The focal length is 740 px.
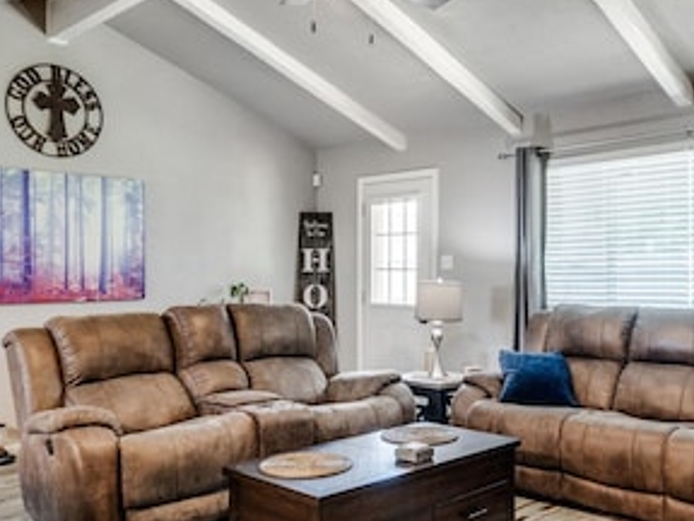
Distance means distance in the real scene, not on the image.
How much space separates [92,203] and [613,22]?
3.97 m

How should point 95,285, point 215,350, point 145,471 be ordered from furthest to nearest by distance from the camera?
point 95,285 > point 215,350 > point 145,471

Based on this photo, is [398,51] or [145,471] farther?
[398,51]

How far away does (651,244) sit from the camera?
4879mm

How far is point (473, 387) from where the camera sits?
14.7ft

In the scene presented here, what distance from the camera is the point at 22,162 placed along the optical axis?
560 centimetres

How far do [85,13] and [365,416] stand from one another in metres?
3.28

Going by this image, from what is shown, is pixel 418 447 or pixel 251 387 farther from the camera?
pixel 251 387

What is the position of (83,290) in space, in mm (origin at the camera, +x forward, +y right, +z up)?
(5833, -1950, -231)

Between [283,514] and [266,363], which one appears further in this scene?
[266,363]

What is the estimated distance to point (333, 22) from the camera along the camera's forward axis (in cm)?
515

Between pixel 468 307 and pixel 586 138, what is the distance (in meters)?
1.66

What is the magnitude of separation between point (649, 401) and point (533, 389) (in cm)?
65

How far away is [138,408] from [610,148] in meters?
3.50

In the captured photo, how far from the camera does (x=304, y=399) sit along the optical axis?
462 cm

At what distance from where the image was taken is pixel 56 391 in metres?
3.91

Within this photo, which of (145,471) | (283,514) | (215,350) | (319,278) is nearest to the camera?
(283,514)

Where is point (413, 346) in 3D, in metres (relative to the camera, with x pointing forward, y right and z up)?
(6.47, 0.61, -0.76)

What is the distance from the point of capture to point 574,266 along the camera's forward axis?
532 centimetres

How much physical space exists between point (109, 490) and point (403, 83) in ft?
11.9

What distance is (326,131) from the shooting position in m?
6.90

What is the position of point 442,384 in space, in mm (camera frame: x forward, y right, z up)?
(5118, 682, -869)

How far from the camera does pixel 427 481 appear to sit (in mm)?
3036
